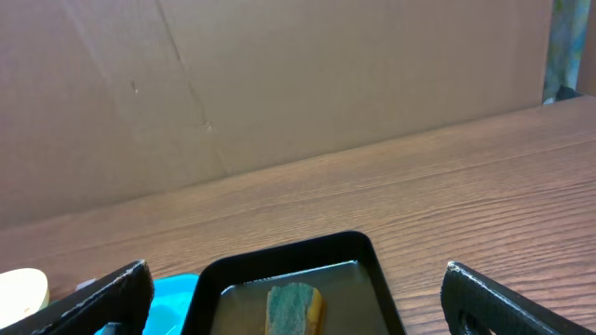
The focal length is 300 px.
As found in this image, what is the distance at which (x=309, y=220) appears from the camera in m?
0.439

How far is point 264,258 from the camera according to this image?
0.339 m

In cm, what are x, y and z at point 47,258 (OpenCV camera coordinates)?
(-43.0, 16.0, 52.0)

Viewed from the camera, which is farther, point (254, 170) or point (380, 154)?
point (254, 170)

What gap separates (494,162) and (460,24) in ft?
0.827

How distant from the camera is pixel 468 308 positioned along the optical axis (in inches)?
3.16

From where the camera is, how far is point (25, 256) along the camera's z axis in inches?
21.47

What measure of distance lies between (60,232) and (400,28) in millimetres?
762

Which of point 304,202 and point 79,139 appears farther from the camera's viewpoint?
point 79,139

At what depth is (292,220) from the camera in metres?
0.449

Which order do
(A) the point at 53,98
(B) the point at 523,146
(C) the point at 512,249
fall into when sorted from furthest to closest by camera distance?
(A) the point at 53,98
(B) the point at 523,146
(C) the point at 512,249

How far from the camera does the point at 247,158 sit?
630 millimetres

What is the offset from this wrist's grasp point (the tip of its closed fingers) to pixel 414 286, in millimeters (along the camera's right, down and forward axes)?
(118, 84, 202)

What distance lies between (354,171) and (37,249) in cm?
60.3

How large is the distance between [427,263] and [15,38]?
0.728 m

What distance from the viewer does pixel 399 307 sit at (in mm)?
281

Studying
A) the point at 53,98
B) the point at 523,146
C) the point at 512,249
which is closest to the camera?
the point at 512,249

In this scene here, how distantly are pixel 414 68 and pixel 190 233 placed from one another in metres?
0.490

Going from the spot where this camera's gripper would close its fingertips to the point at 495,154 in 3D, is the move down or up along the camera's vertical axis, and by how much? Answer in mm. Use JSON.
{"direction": "up", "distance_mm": 54}

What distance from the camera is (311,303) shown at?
0.275 meters

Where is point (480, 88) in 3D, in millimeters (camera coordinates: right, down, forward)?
(355, -149, 576)

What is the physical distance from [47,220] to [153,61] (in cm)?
45.4

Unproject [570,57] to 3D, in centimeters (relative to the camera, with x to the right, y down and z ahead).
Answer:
(53.0, -21.0, 57.7)

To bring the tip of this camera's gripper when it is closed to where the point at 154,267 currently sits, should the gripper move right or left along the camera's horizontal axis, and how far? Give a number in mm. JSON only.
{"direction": "left", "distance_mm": 200}

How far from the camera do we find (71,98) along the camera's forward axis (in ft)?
1.852

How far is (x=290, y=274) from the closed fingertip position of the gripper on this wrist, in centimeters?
26.4
